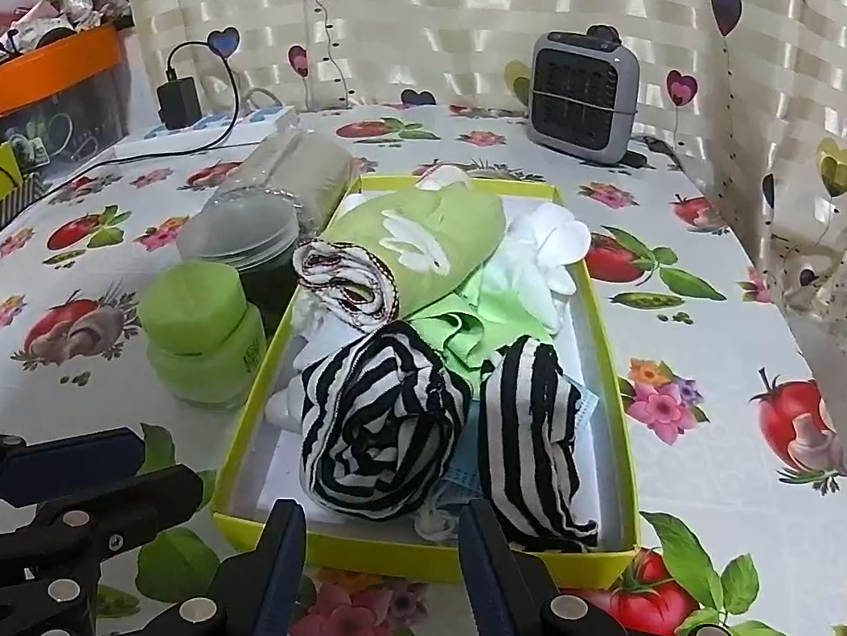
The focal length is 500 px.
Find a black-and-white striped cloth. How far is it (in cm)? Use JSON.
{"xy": [382, 425], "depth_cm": 17.2}
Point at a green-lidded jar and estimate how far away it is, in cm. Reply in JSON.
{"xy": [203, 331], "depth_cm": 20.7}
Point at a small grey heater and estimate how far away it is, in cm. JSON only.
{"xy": [583, 94], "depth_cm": 39.9}
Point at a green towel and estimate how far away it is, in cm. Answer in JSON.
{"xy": [427, 236], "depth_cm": 21.2}
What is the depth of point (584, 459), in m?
0.203
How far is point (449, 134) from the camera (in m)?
0.512
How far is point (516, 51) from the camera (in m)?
0.501
